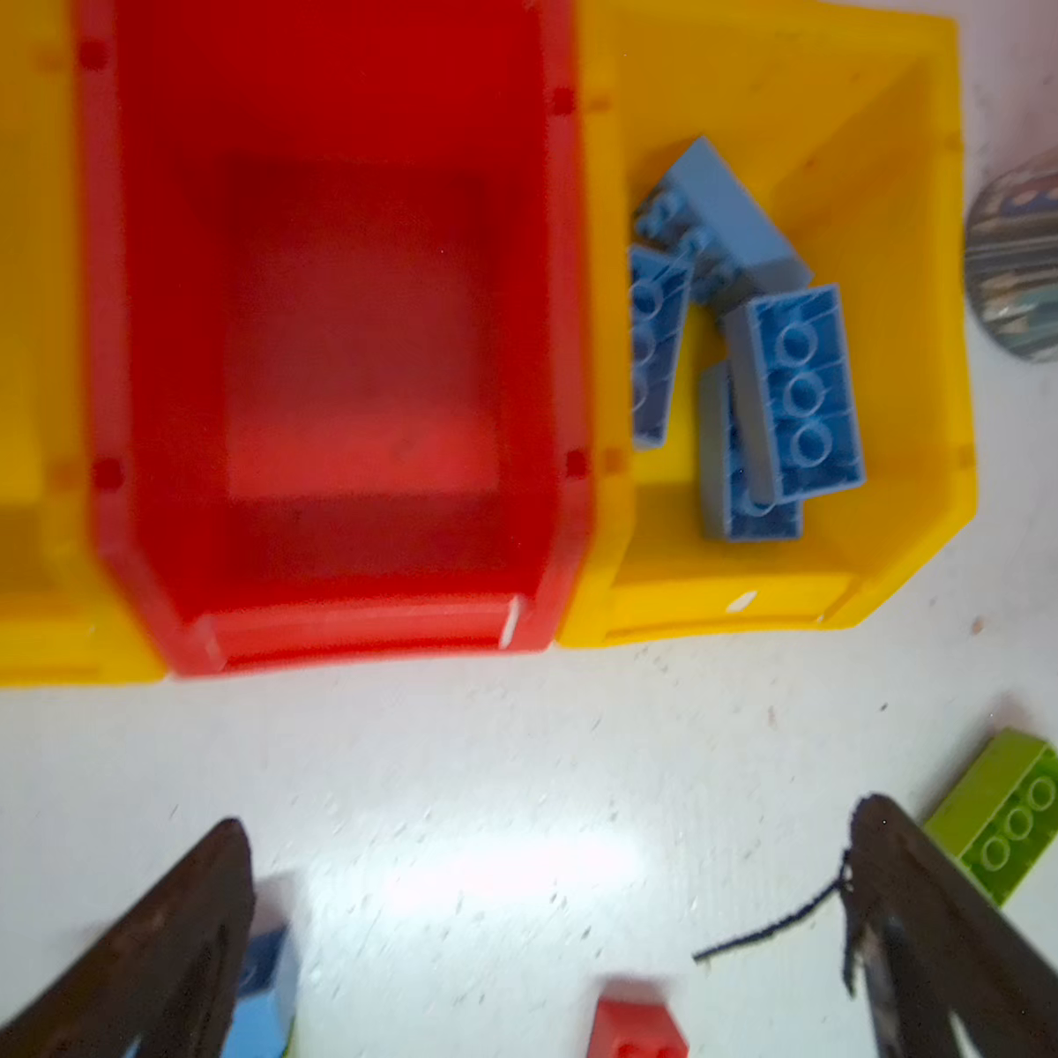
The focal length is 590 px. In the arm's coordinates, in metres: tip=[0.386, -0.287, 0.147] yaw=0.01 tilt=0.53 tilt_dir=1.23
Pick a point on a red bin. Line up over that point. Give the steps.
Red bin: pixel (344, 631)
Going straight down, the gripper lands at: (422, 670)
Gap right in the image ≈ -0.028 m
Gap up in the image ≈ 0.020 m
Image right, in the arm's axes = (cos(yaw), sin(yaw)) = (cos(0.01), sin(0.01)) = (1.000, 0.010)
Image up, in the arm's axes = (-sin(yaw), cos(yaw)) = (-0.010, 1.000)
Move = gap right · image right + gap up · image up = -0.028 · (1.000, 0.010) + 0.020 · (-0.010, 1.000) = (-0.028, 0.020) m
Target = tip + move = (0.386, -0.287) + (-0.028, 0.020) = (0.358, -0.267) m
Length of the move = √((-0.028)² + 0.020²) = 0.034 m
Already lined up (within 0.02 m)? 0.034 ≥ 0.02, so no
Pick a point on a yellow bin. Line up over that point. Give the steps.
Yellow bin: pixel (930, 274)
Going straight down, the gripper lands at: (422, 670)
Gap right in the image ≈ 0.147 m
Gap up in the image ≈ 0.122 m
Image right, in the arm's axes = (cos(yaw), sin(yaw)) = (cos(0.01), sin(0.01)) = (1.000, 0.010)
Image up, in the arm's axes = (-sin(yaw), cos(yaw)) = (-0.010, 1.000)
Move = gap right · image right + gap up · image up = 0.147 · (1.000, 0.010) + 0.122 · (-0.010, 1.000) = (0.146, 0.123) m
Target = tip + move = (0.386, -0.287) + (0.146, 0.123) = (0.532, -0.164) m
Length of the move = √(0.146² + 0.123²) = 0.191 m
Already lined up (within 0.02 m)? 0.191 ≥ 0.02, so no
